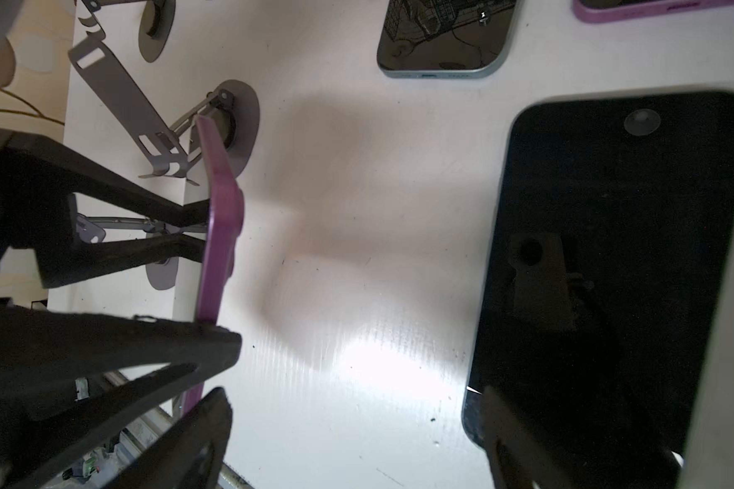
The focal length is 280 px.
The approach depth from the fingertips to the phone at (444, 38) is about 4.5 in.
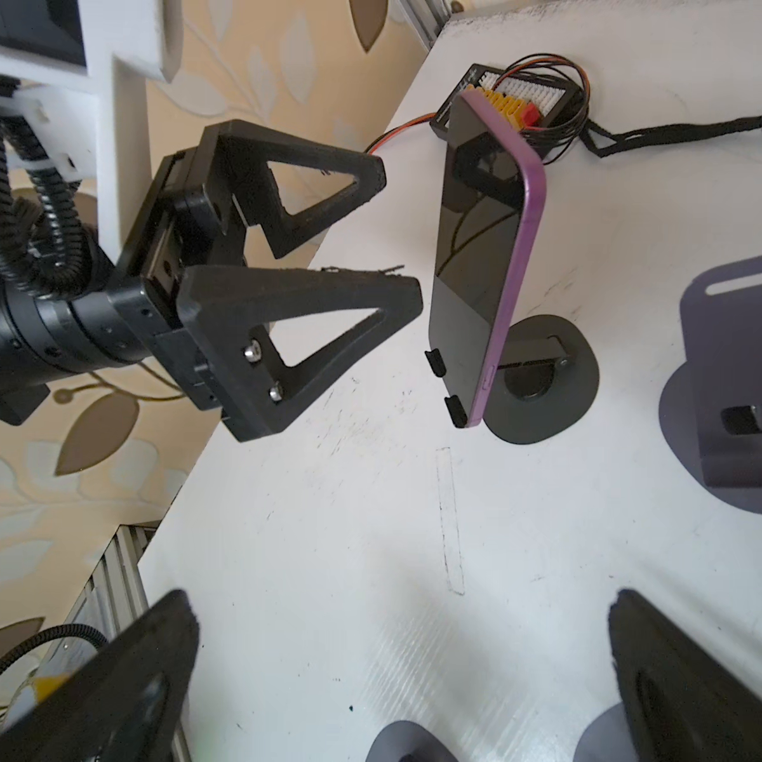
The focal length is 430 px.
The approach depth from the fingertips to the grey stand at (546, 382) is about 7.1 in.
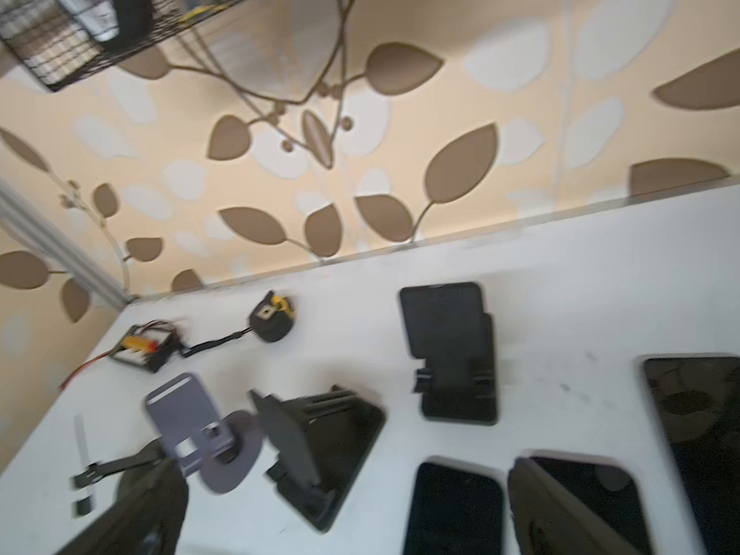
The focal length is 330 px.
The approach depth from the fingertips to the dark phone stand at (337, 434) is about 7.0 in.
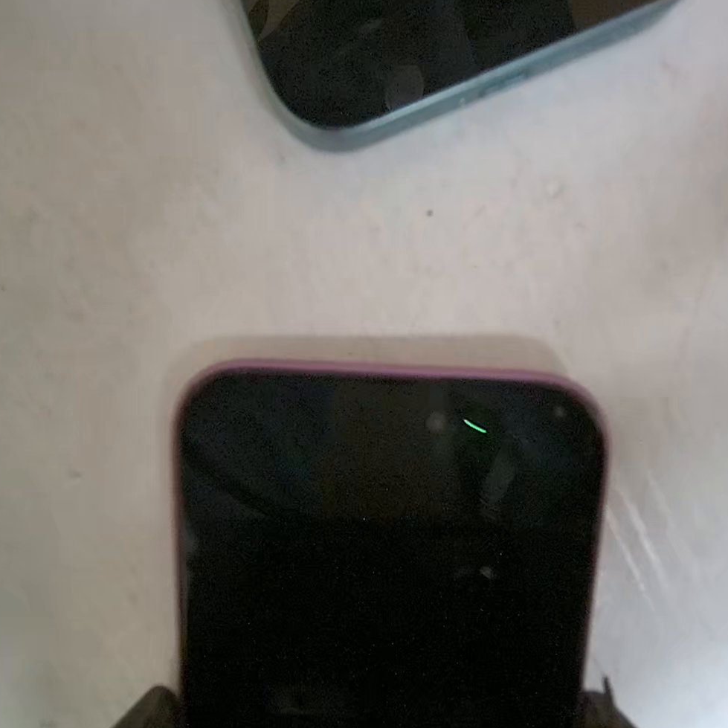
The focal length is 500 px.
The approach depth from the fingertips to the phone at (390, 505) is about 0.3 in.
